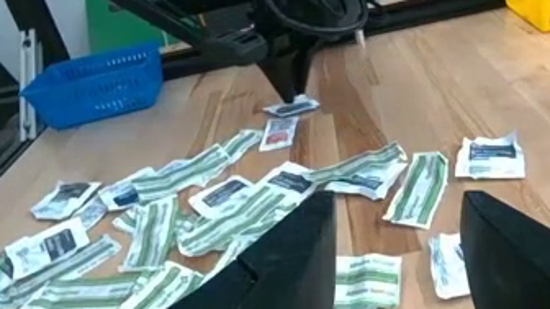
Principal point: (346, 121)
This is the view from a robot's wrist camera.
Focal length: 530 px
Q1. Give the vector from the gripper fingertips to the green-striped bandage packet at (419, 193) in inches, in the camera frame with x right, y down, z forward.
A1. (1.5, 1.3, 10.8)

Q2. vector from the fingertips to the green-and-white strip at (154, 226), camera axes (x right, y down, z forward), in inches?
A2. (-6.5, 2.5, 11.9)

